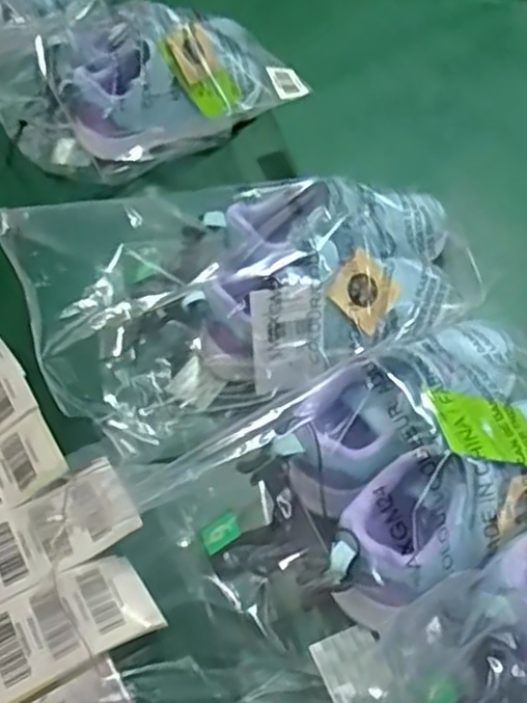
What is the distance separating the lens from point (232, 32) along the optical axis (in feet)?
2.429

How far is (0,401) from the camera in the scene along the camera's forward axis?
49.1 cm

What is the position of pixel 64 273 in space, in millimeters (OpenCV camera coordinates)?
(-123, -47, 479)

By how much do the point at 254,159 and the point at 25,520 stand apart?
40.3 cm

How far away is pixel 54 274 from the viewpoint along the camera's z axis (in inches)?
18.59

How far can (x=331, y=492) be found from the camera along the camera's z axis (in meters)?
0.428

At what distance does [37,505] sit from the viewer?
442 millimetres

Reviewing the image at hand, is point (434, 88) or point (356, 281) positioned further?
point (434, 88)

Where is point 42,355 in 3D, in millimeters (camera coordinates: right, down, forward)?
(-127, 3, 444)

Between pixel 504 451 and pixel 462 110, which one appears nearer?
pixel 504 451

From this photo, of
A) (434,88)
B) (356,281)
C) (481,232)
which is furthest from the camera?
(434,88)

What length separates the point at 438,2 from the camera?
2.721ft

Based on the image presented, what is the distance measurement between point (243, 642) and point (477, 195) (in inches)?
17.12

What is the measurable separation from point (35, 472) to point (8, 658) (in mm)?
110

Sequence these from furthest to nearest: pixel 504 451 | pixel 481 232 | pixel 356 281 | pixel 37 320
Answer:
1. pixel 481 232
2. pixel 356 281
3. pixel 37 320
4. pixel 504 451

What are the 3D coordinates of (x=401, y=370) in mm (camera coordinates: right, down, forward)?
(86, 12, 455)

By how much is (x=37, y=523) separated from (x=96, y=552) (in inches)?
1.57

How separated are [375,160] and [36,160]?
0.306 m

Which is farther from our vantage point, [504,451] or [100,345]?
[100,345]

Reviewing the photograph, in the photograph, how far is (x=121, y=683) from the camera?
1.215ft

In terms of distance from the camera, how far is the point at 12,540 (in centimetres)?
42.8

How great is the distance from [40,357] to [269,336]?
0.141m

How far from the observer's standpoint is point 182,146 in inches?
27.80
